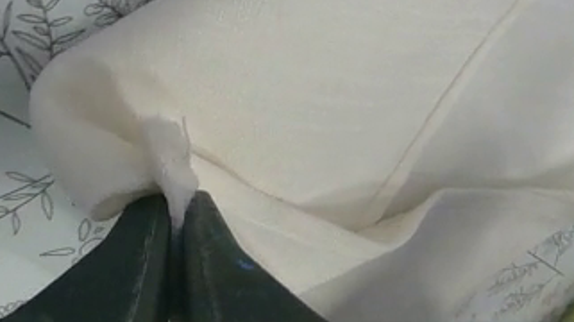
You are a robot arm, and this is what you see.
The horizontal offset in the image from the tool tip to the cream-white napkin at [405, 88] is 3 in right.
